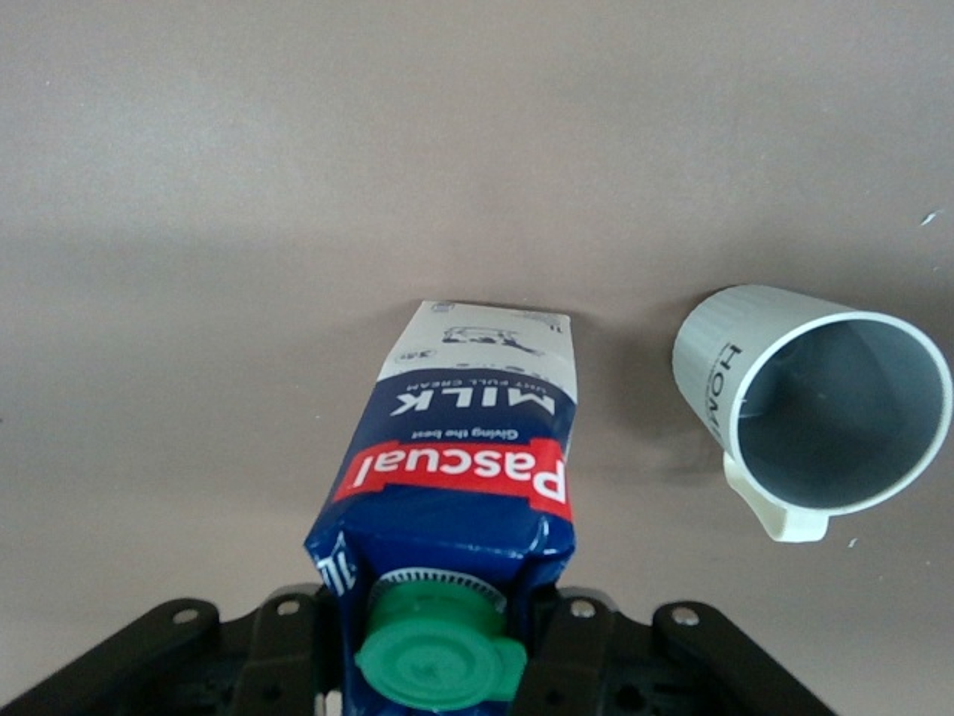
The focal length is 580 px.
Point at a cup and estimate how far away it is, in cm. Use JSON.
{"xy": [823, 399], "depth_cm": 27.9}
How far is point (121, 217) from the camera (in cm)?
30.6
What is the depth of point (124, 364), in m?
0.33
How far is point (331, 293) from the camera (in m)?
0.31
